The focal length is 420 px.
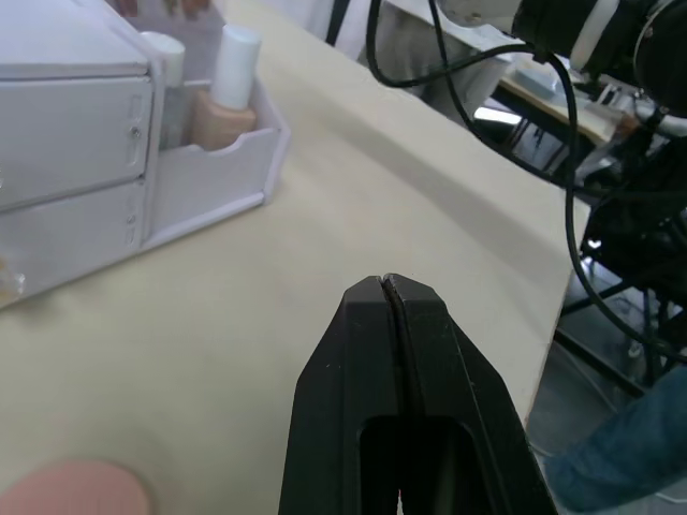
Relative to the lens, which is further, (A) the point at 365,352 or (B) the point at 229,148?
(B) the point at 229,148

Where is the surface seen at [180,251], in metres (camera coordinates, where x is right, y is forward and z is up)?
(-0.104, 0.271, 0.002)

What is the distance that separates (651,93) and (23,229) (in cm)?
33.4

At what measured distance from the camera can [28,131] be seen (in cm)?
15.7

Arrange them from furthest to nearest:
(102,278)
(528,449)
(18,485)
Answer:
1. (102,278)
2. (18,485)
3. (528,449)

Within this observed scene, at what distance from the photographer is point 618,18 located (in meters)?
0.242

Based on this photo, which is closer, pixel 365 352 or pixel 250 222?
pixel 365 352

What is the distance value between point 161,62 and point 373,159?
11.33 inches

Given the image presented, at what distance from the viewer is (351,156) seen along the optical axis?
43.9 centimetres

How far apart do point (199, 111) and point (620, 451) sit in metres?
1.098

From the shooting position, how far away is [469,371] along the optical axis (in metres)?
0.065

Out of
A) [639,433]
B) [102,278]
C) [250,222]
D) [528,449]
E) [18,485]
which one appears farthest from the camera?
[639,433]

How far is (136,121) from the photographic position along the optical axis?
0.629 ft

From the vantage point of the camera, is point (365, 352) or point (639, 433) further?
point (639, 433)

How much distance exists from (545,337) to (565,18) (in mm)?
226

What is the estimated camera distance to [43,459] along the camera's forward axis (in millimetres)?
163

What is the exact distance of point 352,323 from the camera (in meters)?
0.072

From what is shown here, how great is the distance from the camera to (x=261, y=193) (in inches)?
12.77

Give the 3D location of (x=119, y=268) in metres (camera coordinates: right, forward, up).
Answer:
(-0.129, 0.241, -0.008)

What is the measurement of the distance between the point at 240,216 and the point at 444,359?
273 millimetres

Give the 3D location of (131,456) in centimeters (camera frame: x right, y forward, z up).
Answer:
(-8.9, 17.4, -8.5)

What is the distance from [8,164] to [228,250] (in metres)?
0.142

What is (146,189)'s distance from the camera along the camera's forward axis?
0.218 m
